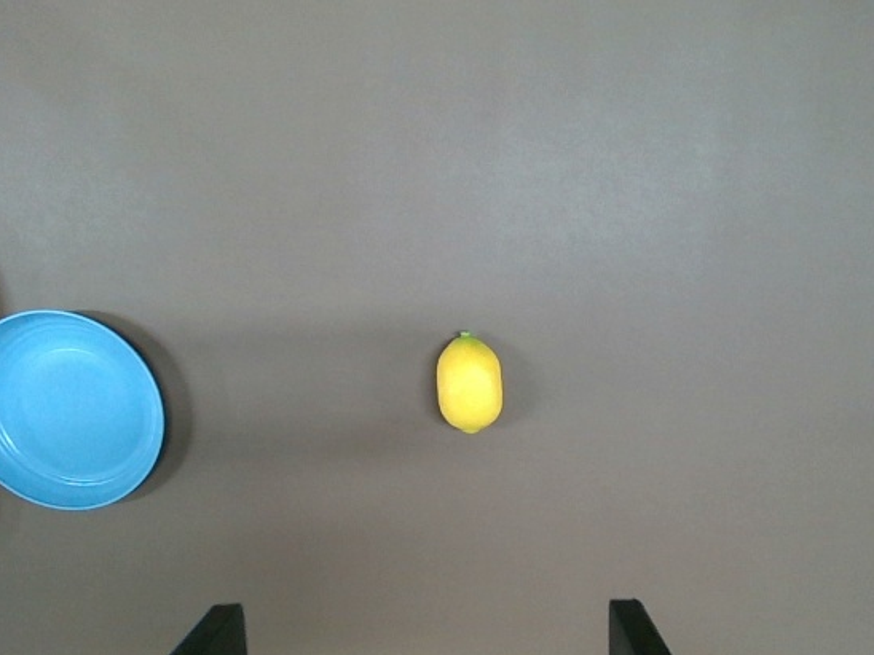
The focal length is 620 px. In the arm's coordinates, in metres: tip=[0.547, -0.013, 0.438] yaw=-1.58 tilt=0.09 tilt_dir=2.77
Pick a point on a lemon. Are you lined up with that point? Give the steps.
Lemon: at (469, 384)
Going straight down, the gripper lands at: (466, 365)
Gap right in the picture ≈ 0.002 m
Gap up in the picture ≈ -0.017 m
Picture right, in the arm's axes = (cos(yaw), sin(yaw)) = (cos(-1.58), sin(-1.58)) = (-0.009, -1.000)
Picture up, in the arm's axes = (-sin(yaw), cos(yaw)) = (1.000, -0.009)
Move = gap right · picture right + gap up · picture up = 0.002 · (-0.009, -1.000) + (-0.017) · (1.000, -0.009) = (-0.017, -0.002) m
Target = tip + move = (0.547, -0.013) + (-0.017, -0.002) = (0.530, -0.015) m
Length of the move = √((-0.017)² + (-0.002)²) = 0.017 m
Lined up (within 0.02 m)? 0.017 < 0.02, so yes
